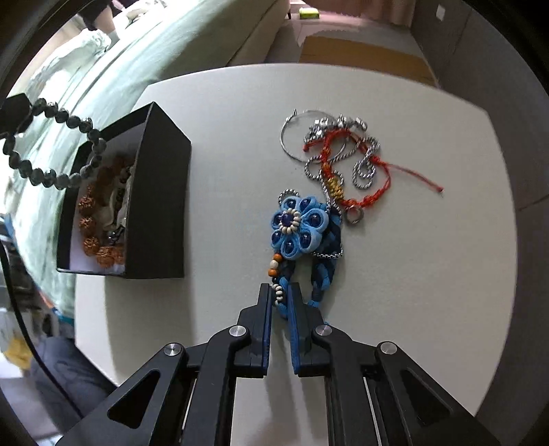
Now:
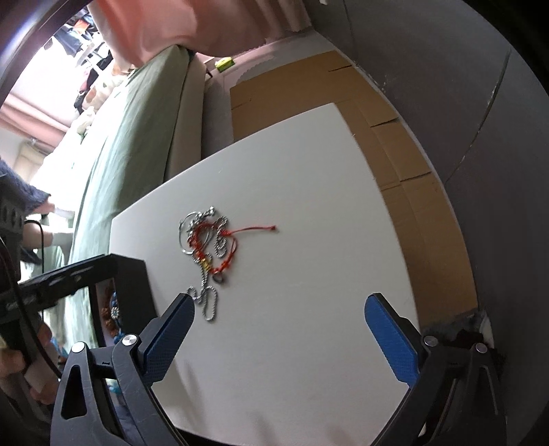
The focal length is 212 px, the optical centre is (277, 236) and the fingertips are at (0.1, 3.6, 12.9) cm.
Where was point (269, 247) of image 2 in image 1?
[431, 209]
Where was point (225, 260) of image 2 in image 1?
[372, 196]
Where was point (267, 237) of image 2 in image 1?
[429, 197]
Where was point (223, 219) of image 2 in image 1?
[375, 142]
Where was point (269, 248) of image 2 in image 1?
[431, 210]
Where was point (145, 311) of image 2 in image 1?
[171, 210]
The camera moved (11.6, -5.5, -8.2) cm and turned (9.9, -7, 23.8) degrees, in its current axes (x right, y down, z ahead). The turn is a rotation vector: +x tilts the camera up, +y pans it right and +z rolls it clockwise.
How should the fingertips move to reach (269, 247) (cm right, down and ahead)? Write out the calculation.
Match in image 1: (431, 209)
Lens distortion: too large to triangulate
Depth ≈ 19.4 cm
Right of the camera = (x - centre x) × depth / focal length = (269 - 277) × 19.4 / 212 = -0.7 cm
Down from the camera = (y - centre y) × depth / focal length = (247 - 236) × 19.4 / 212 = 1.0 cm
From the fingertips = (right, down, depth) - fingertips = (-0.7, 1.0, 19.4) - (0.1, 3.6, 12.9) = (-0.8, -2.6, 6.5) cm
If I closed now, would that point be between the fingertips? no
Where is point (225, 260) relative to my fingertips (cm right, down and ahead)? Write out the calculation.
Match in image 1: (372, 196)
Lens distortion: small
Without the rotation = (372, 196) rotated by (-9.9, 7, -23.8) degrees = (383, 190)
Shift in x = 383 - 225 = 158 px
Pixels from centre = 383 - 277 = 106 px
Depth = (focal length × move right - pixels from centre × move ahead) / shift = (212 × 11.6 - 106 × (-8.2)) / 158 = (2459.2 - (-869.2)) / 158 = 3328.4 / 158 = 21.1 cm
Right of the camera = (x - centre x) × depth / focal length = (225 - 277) × 21.1 / 212 = -5.2 cm
Down from the camera = (y - centre y) × depth / focal length = (260 - 236) × 21.1 / 212 = 2.4 cm
From the fingertips = (right, down, depth) - fingertips = (-5.2, 2.4, 21.1) - (0.1, 3.6, 12.9) = (-5.3, -1.2, 8.2) cm
If I closed now, would that point be between the fingertips? no
